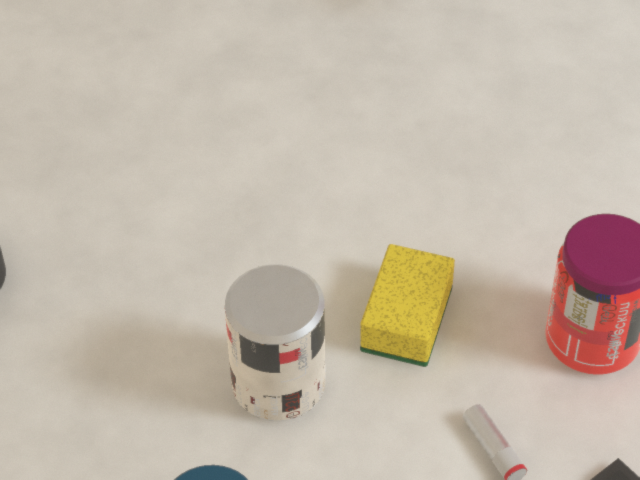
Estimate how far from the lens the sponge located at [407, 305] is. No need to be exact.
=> 1.3 m.
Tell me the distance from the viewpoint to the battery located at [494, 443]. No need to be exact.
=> 1.2 m.
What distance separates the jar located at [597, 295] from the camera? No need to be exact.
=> 1.2 m.
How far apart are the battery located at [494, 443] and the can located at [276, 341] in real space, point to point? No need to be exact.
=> 0.2 m.
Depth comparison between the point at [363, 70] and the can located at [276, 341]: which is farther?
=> The point at [363, 70].
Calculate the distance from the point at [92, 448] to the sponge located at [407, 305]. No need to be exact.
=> 0.3 m.
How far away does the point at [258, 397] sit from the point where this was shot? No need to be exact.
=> 1.2 m.
